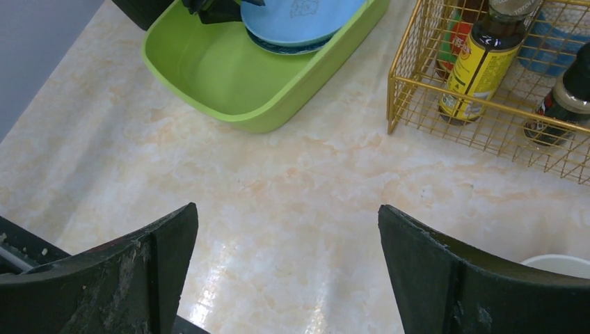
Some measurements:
Horizontally, the gripper falls on this side of the tray at [248, 86] in the photo: right
Along the image's vertical axis, the blue plate at [289, 24] is displaced from the tray at [248, 86] in this direction: up.
